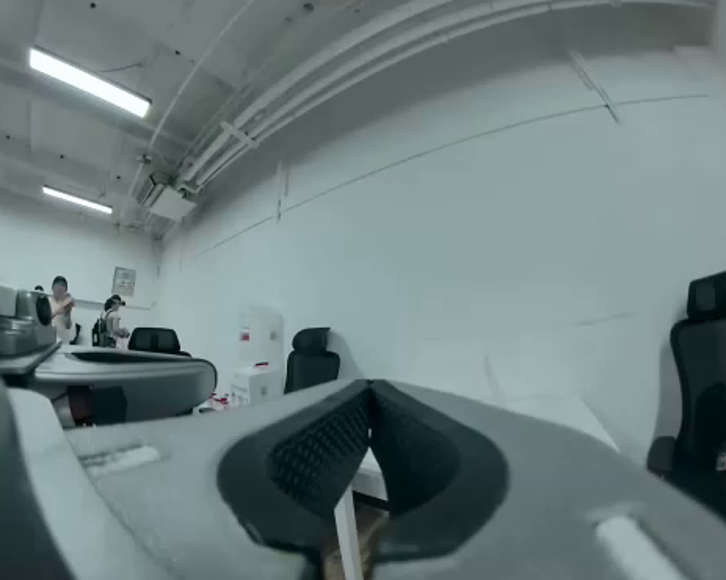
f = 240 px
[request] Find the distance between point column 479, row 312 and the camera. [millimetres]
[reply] ~1051 millimetres
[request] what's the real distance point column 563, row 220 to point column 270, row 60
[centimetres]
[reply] ~249.1 centimetres
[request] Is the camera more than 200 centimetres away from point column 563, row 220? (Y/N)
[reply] N
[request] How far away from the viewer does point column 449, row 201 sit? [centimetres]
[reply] ~118.7 centimetres
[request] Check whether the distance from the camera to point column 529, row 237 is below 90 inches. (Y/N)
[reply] Y
